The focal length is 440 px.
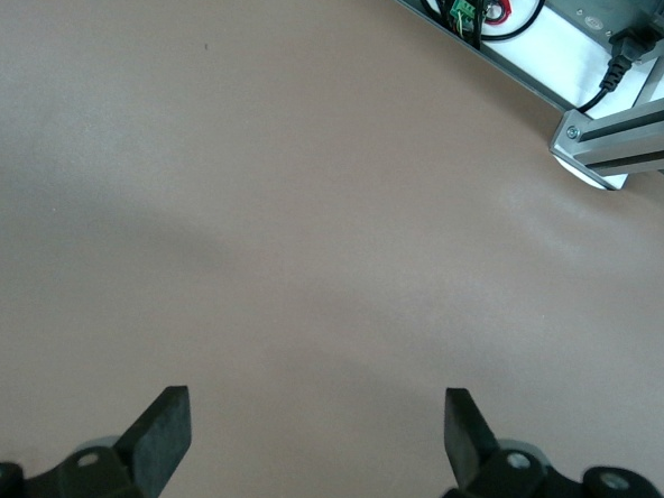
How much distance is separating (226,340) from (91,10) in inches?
10.88

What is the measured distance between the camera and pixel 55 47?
0.33 metres

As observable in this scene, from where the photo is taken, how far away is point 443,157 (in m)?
0.38

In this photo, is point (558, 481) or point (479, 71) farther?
point (479, 71)

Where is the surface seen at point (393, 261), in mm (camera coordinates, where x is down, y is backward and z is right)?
(11, -376, 53)

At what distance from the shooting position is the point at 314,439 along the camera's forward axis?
37.4 cm

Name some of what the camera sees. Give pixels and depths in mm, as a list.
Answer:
- frame post (627, 143): 323 mm

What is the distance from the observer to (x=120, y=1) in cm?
33.7

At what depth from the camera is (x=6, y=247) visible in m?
0.33

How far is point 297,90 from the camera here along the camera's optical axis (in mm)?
359

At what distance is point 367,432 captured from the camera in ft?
1.25

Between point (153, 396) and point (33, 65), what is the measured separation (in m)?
0.27

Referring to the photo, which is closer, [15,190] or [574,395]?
[15,190]

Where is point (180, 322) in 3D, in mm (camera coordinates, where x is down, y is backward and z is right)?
(59, -354, -123)

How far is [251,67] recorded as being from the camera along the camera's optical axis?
35.3 centimetres

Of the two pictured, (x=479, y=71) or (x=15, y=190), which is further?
(x=479, y=71)

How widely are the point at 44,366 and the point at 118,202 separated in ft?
0.46
